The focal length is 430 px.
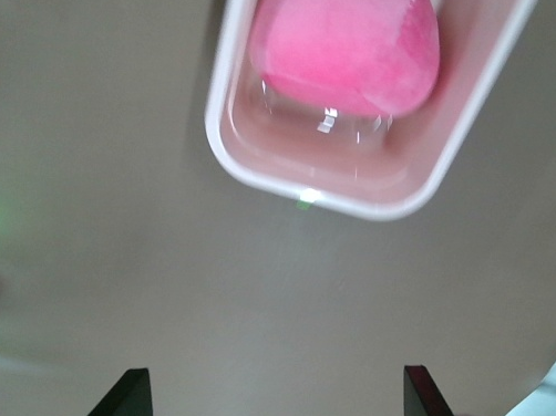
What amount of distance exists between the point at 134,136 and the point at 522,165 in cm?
51.0

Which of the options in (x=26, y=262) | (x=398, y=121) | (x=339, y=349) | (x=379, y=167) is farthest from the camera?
(x=339, y=349)

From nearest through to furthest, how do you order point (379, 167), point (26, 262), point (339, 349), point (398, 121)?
point (379, 167), point (398, 121), point (26, 262), point (339, 349)

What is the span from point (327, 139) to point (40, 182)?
0.39 m

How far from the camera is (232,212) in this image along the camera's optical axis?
1.993ft

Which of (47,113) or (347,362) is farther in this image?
(347,362)

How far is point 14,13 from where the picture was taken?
0.50 meters

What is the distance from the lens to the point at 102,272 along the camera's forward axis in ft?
2.18

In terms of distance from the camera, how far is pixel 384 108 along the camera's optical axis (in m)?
0.45

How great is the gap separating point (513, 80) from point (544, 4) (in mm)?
84

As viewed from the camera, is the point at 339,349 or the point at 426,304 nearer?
the point at 426,304

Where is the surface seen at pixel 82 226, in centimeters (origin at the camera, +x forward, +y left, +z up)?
(62.8, 27.8, -2.6)

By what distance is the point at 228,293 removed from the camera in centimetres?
67.4

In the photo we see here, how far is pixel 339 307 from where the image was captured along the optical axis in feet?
2.22

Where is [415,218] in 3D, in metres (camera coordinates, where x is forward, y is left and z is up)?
(0.598, -0.196, -0.015)

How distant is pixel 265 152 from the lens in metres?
0.45

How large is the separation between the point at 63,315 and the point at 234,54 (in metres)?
0.55

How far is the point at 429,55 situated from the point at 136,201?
41.7 centimetres

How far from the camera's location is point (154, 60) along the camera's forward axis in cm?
51.8

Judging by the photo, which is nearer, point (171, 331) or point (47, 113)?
point (47, 113)

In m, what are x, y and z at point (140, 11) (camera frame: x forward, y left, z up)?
(0.494, 0.154, 0.220)

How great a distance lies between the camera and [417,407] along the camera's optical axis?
125 millimetres

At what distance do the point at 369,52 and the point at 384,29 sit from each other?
0.080 feet
